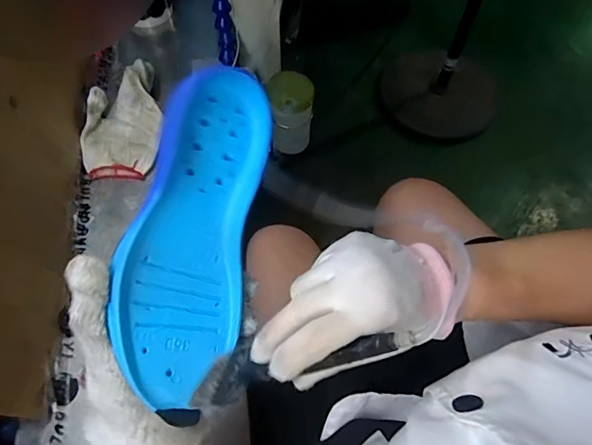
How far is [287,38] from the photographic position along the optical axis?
5.368 feet

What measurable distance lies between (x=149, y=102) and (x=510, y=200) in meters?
1.201

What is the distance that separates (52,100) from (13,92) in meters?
0.085

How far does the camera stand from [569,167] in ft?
5.133

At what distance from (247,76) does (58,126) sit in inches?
13.89

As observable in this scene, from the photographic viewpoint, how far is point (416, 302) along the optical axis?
268mm

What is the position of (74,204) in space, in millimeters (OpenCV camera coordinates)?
(-279, -22, 567)

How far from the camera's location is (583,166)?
1.566m

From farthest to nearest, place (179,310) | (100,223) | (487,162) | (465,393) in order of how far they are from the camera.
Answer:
(487,162) → (100,223) → (179,310) → (465,393)

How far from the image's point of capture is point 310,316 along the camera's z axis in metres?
0.262

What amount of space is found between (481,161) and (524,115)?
10.26 inches

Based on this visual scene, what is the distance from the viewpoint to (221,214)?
33.9 centimetres

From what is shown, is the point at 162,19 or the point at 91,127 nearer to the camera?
the point at 91,127

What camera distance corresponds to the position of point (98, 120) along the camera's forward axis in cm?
61.5

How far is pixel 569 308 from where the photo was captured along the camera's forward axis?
318 millimetres

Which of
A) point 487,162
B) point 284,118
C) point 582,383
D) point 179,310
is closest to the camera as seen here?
point 582,383

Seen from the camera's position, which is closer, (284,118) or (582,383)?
(582,383)

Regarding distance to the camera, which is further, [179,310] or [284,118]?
[284,118]

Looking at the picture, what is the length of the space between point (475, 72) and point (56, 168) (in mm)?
1400

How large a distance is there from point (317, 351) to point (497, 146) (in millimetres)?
1482

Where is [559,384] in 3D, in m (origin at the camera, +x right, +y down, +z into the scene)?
(0.149, 0.091, 0.254)

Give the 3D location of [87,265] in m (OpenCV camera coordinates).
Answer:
(-0.133, 0.027, 0.286)

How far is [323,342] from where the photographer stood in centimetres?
25.1
